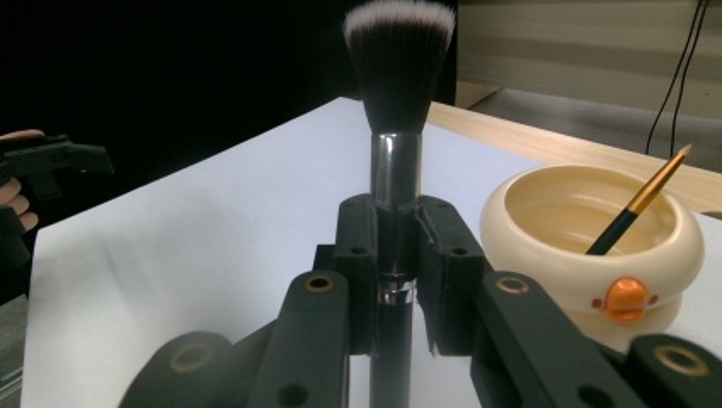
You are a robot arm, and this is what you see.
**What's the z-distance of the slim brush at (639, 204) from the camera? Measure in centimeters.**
Measured from the camera, the slim brush at (639, 204) is 18.9 cm away.

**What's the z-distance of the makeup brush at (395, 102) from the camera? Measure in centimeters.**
Measured from the camera, the makeup brush at (395, 102) is 8.2 cm away.

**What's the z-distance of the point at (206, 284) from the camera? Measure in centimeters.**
Measured from the camera, the point at (206, 284) is 34.4 cm away.

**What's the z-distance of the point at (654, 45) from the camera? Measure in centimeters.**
Measured from the camera, the point at (654, 45) is 117.0 cm away.

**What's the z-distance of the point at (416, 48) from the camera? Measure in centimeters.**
Measured from the camera, the point at (416, 48) is 7.9 cm away.

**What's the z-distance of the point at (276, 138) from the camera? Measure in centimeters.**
Measured from the camera, the point at (276, 138) is 58.1 cm away.

